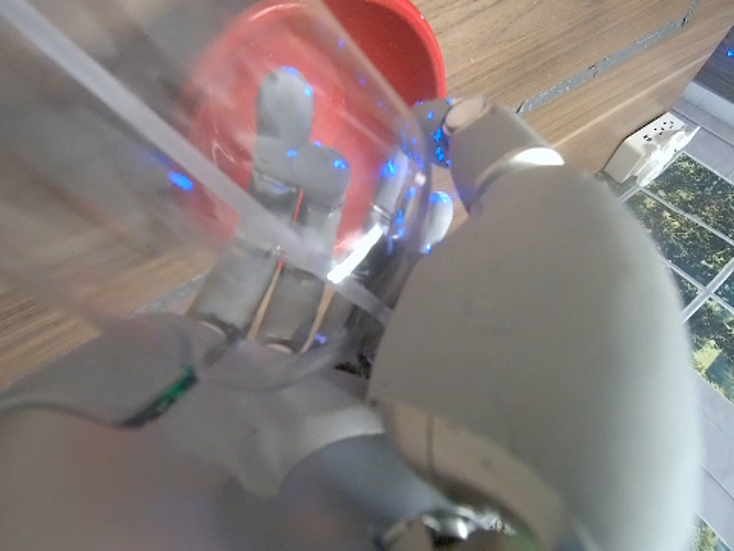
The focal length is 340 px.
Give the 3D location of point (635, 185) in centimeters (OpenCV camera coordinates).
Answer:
(53.0, -16.3, 63.8)

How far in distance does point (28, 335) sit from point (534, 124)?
48.7 cm

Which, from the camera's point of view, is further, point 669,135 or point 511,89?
point 669,135

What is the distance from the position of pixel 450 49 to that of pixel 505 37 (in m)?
0.06

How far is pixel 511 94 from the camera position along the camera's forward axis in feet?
1.10

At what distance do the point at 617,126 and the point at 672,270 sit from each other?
24.1 cm

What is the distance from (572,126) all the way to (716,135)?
0.45 meters

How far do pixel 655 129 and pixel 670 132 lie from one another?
2.5cm

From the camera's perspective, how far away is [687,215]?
1.938 ft

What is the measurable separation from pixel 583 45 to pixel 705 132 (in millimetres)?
550

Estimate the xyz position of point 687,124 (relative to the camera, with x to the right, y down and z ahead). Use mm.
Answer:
(635, -275, 636)

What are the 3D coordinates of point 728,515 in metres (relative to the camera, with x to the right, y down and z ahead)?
(0.443, 0.271, 0.374)

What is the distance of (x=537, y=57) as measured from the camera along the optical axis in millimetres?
316

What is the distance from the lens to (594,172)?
647mm

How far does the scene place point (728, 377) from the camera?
1.457 feet

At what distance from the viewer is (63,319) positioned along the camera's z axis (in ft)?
0.77

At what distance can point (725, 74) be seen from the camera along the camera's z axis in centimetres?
128.6

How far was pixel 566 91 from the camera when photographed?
0.39 meters

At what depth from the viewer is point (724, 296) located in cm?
50.2
